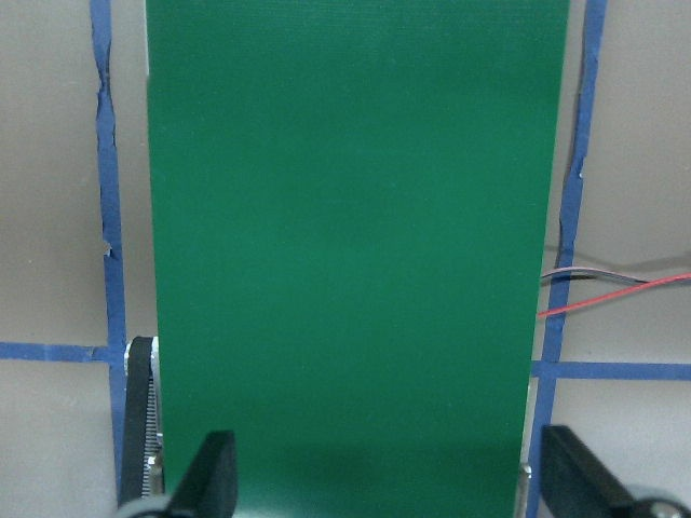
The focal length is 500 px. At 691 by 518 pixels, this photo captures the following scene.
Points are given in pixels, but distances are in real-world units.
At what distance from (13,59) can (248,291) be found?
18.0cm

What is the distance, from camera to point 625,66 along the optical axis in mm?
247

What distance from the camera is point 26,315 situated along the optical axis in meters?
0.276

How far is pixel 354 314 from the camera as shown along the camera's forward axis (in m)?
0.198

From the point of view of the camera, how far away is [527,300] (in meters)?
0.197

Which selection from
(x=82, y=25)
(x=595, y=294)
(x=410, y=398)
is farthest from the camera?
(x=595, y=294)

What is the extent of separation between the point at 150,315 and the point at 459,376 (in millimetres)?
170

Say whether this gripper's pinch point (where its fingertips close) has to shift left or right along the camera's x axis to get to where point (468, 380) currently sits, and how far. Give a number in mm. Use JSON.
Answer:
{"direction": "right", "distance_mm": 37}

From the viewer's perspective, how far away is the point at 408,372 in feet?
0.667

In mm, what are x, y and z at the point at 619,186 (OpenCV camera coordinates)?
(140, -38, 258)

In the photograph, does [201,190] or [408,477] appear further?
[408,477]

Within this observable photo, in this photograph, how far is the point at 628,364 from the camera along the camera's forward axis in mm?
278

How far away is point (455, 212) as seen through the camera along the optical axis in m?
0.190

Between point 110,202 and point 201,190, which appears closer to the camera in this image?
point 201,190

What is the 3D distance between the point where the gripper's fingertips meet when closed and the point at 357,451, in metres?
0.056

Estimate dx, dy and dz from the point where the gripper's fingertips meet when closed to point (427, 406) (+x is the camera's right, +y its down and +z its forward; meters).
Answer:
(0.021, 0.003, 0.046)

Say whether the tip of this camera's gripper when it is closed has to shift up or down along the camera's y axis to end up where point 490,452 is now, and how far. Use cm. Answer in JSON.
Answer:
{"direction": "down", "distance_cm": 2.3}

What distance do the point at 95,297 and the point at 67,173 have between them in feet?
0.220

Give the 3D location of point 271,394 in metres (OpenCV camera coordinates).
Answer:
(-0.031, 0.055, 0.204)

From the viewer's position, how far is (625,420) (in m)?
0.285

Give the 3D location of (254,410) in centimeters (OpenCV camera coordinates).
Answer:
(-3.8, 6.2, 20.6)

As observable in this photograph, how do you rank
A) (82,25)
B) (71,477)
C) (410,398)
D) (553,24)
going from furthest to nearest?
(71,477)
(82,25)
(410,398)
(553,24)

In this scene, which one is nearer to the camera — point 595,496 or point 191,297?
point 595,496

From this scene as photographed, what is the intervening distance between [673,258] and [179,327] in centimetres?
25.0

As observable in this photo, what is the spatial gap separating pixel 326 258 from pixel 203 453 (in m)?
0.086

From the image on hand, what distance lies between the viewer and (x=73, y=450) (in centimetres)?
29.3

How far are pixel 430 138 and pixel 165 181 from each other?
0.099 meters
